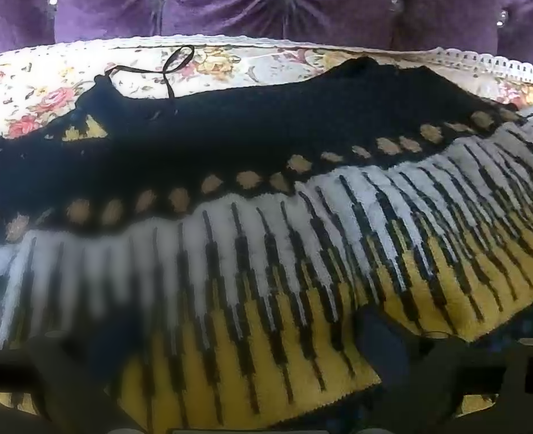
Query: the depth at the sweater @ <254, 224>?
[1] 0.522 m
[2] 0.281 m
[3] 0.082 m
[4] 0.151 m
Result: 4
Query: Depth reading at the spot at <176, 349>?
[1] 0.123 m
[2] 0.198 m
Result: 1
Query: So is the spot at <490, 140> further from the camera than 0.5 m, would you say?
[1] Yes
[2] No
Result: 2
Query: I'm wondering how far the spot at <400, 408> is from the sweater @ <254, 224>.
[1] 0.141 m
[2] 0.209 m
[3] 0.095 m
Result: 3
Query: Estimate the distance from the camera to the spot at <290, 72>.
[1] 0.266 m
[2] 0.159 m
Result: 1
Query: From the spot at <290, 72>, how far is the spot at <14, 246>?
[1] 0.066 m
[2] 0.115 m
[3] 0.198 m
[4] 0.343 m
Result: 3
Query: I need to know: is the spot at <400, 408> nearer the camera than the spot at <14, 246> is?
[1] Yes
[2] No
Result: 1
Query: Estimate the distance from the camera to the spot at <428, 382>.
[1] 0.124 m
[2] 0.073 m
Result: 2
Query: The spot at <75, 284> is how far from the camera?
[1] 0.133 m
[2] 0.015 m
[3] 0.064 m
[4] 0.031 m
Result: 1
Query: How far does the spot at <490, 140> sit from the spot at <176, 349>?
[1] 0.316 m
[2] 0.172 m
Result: 2
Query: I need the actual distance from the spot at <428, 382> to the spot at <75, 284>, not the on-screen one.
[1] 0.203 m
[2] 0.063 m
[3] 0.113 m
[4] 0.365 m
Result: 3
